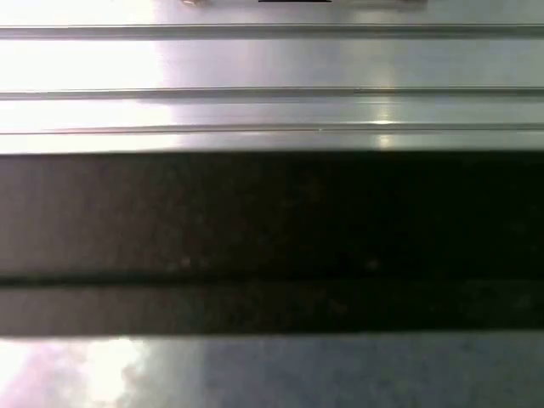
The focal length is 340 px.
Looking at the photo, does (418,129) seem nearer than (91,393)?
No

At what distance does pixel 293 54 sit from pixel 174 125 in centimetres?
8.2

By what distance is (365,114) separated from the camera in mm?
203

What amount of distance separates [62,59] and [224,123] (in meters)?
0.103

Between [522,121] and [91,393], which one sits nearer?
[91,393]

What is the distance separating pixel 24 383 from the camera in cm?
16.4

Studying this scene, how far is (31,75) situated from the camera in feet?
0.646

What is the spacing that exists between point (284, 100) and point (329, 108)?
0.027 metres

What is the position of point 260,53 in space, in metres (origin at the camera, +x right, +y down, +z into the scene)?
(-0.006, -0.092, 0.200)

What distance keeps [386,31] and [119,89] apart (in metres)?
0.163

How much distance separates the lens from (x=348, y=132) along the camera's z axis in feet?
0.666

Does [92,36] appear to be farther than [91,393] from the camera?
Yes

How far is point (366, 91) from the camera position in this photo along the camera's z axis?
7.95 inches

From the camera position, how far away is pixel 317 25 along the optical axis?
0.657 ft

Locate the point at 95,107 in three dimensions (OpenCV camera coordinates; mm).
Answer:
(-104, -60, 199)

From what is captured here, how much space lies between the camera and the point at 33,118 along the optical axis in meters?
0.198

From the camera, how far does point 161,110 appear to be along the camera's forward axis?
20.1cm

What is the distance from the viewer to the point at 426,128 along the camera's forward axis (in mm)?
204

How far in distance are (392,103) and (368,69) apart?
0.025m

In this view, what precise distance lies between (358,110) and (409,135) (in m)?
0.034

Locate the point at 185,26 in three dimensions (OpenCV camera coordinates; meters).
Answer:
(-0.050, -0.107, 0.199)
